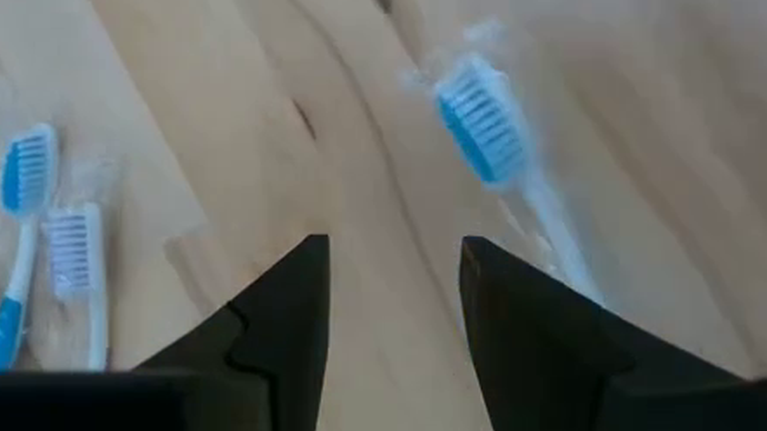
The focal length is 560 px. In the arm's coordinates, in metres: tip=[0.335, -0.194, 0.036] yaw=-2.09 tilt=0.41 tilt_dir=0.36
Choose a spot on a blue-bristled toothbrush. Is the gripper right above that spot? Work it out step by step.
Blue-bristled toothbrush: at (486, 122)
Going straight down, the gripper lands at: (435, 214)
Offset right in the image: about 0.014 m
Offset up in the image: about 0.025 m
Image right, in the arm's axes = (cos(yaw), sin(yaw)) = (cos(-2.09), sin(-2.09)) = (-0.496, -0.868)
Image up, in the arm's axes = (-sin(yaw), cos(yaw)) = (0.868, -0.496)
Move = offset right * image right + offset up * image up = 0.014 * (-0.496, -0.868) + 0.025 * (0.868, -0.496) = (0.015, -0.025) m
Goal = tip + move = (0.335, -0.194) + (0.015, -0.025) = (0.350, -0.219) m
Length of the move = sqrt(0.015^2 + (-0.025)^2) = 0.029 m
Lined up (within 0.02 m)? 0.029 >= 0.02, so no
